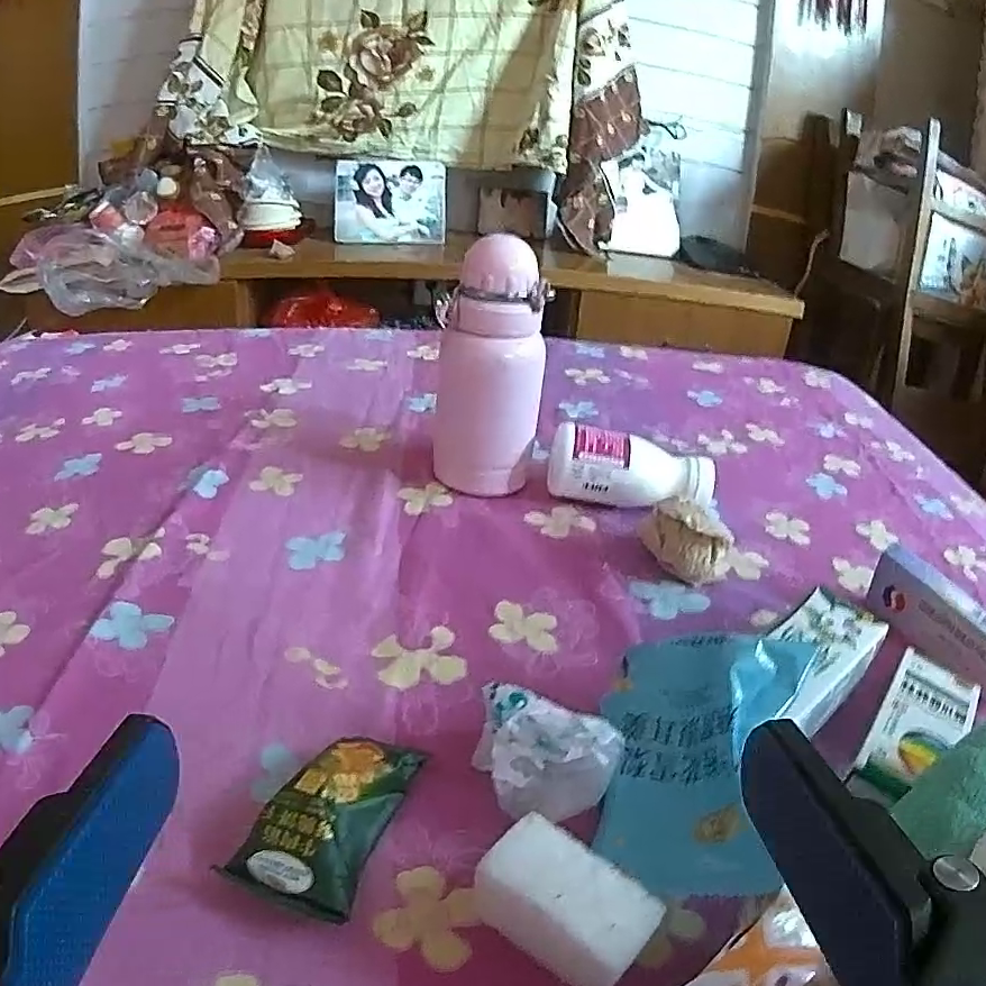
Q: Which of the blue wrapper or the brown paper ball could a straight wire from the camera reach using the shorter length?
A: the blue wrapper
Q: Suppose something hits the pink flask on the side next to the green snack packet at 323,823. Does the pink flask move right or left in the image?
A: right
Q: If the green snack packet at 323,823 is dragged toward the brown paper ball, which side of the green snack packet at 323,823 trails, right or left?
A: left
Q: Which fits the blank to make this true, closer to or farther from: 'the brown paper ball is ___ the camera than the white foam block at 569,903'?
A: farther from
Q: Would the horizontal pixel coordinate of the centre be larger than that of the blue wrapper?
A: no
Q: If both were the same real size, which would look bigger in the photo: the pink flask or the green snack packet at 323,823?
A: the green snack packet
